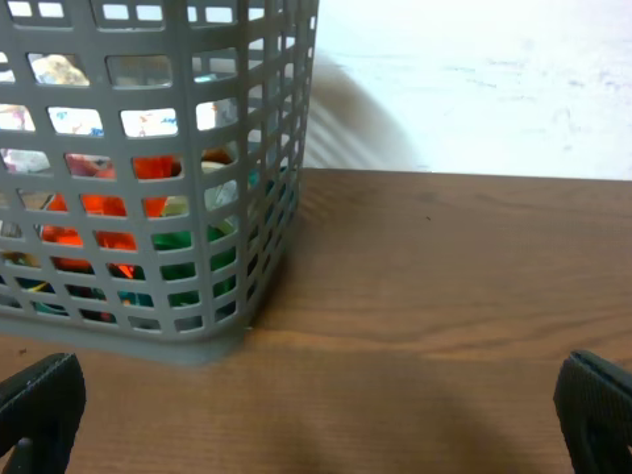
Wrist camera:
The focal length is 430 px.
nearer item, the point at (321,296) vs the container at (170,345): The container at (170,345).
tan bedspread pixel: Can't see any tan bedspread.
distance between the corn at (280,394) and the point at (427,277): Not in frame.
